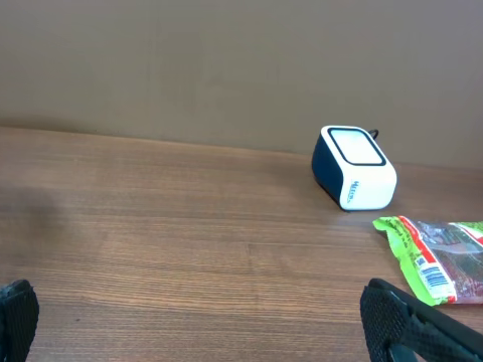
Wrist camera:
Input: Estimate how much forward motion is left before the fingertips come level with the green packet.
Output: 0.21 m
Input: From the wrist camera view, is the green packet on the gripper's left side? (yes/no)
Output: no
